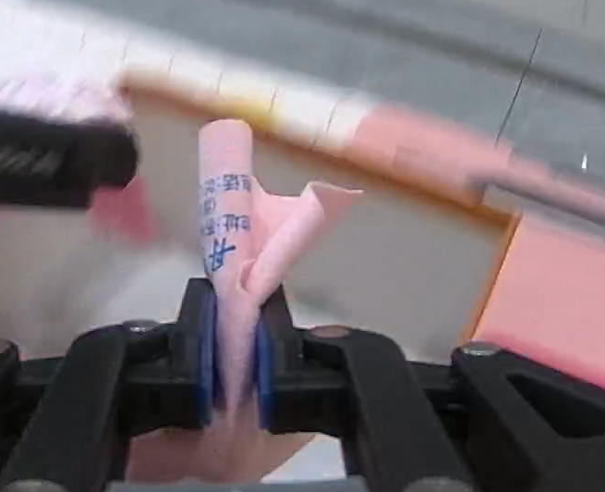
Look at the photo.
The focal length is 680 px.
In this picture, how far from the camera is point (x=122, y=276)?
about 39.7 cm
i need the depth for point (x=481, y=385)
about 8.6 cm
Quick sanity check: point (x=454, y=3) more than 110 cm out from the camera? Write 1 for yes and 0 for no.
1
